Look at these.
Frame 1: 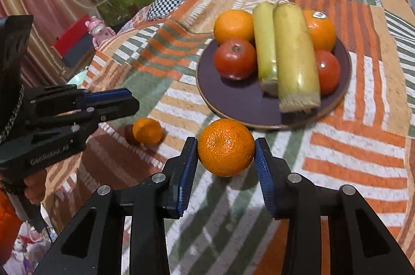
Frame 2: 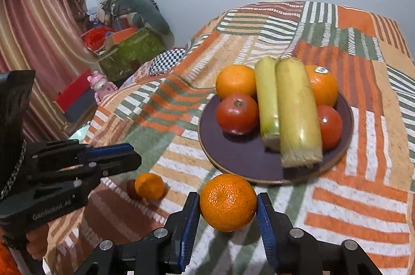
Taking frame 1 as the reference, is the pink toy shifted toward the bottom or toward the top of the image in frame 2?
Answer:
toward the bottom
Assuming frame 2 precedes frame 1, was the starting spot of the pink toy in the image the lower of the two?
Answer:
yes
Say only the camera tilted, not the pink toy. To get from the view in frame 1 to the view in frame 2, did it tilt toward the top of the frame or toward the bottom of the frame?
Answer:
toward the top of the frame
